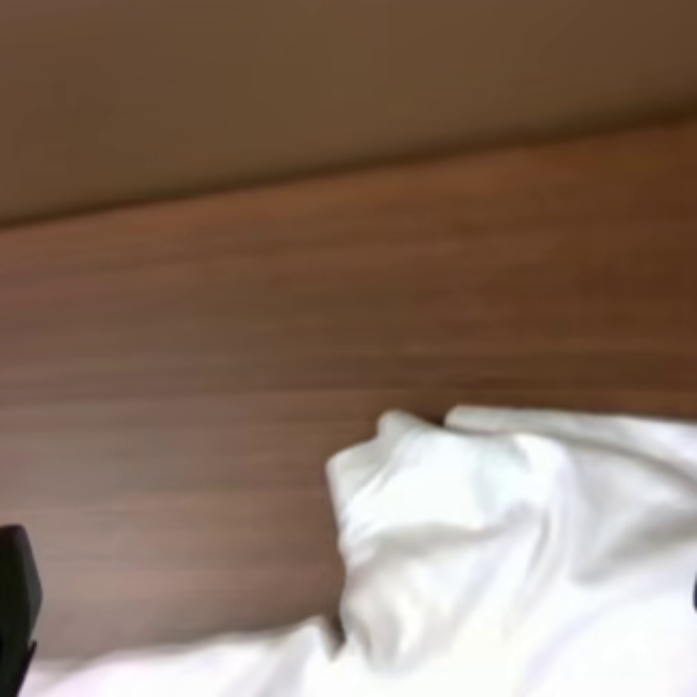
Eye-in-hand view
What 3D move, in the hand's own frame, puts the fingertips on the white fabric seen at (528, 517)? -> Right 5.0 cm / down 9.4 cm / forward 11.7 cm.
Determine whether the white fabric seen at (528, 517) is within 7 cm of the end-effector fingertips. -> No.
